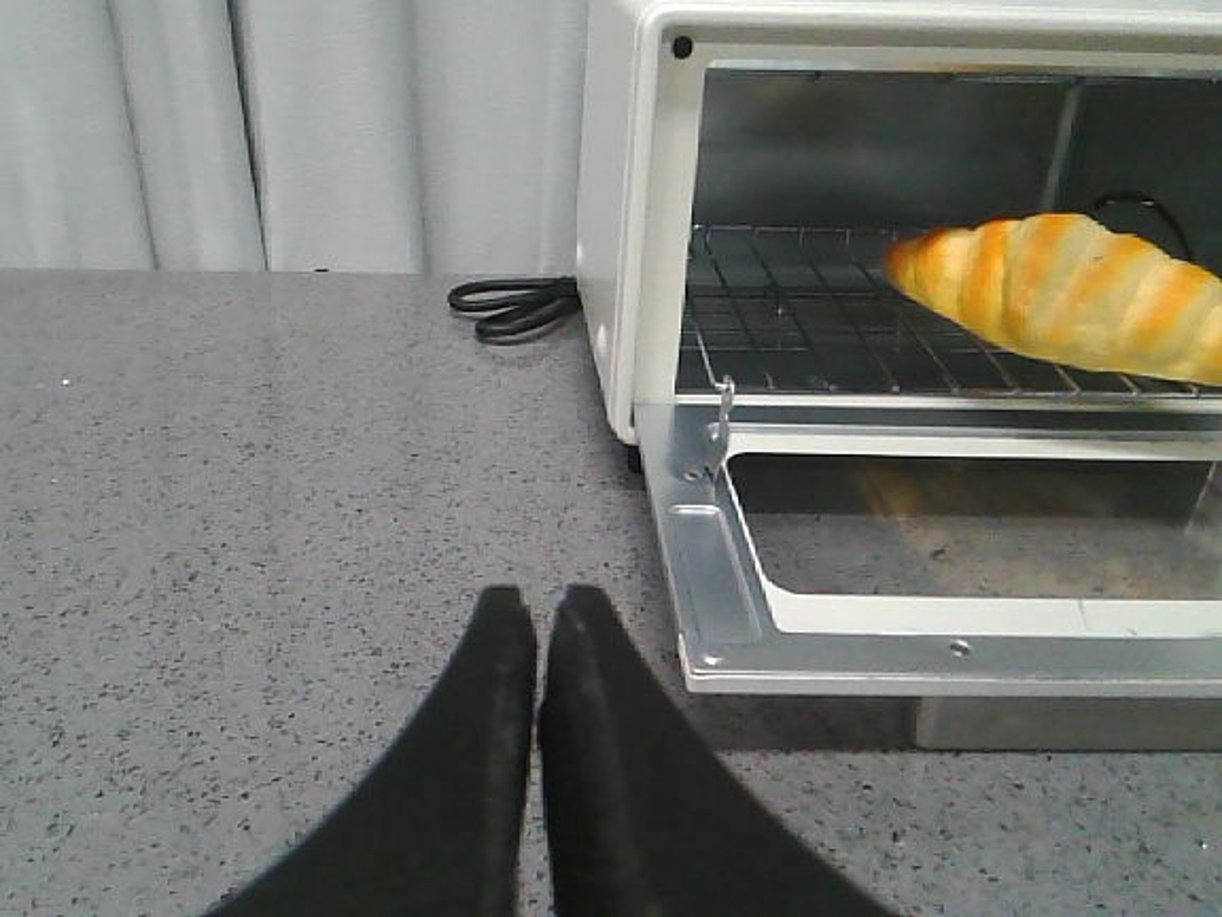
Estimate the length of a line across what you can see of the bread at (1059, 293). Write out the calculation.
Physical size ~ 5.9 cm
Edges: (1044, 357), (1078, 214)
Size in the image = sqrt((1078 - 1044)**2 + (357 - 214)**2) = 147 px
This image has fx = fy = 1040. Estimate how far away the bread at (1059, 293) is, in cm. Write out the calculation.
Depth = focal length * physical size / size in the image = 1040 * 5.9 / 147 = 41.7 cm
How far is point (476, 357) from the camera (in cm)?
59.1
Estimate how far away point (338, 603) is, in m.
0.39
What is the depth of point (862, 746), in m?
0.33
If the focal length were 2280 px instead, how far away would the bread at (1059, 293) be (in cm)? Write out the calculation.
Depth = focal length * physical size / size in the image = 2280 * 5.9 / 147 = 91.5 cm
